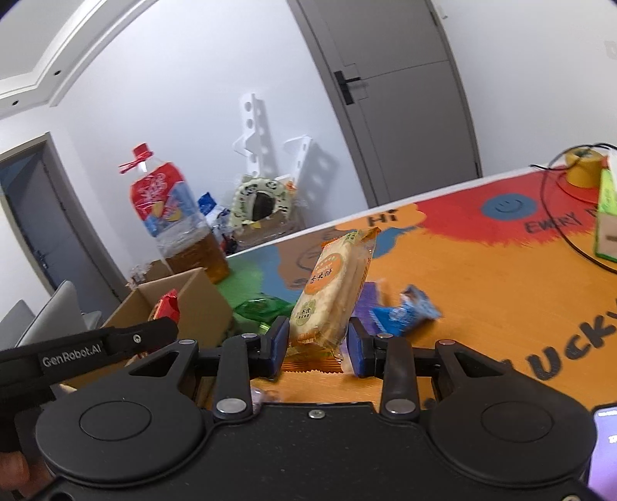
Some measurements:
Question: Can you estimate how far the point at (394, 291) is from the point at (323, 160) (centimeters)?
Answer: 163.6

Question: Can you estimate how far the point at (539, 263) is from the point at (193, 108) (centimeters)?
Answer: 208.0

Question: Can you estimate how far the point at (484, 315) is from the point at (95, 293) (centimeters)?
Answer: 321.4

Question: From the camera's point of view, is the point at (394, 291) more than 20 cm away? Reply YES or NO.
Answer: YES.

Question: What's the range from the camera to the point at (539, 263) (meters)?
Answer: 0.249

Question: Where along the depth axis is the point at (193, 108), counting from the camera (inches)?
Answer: 66.3

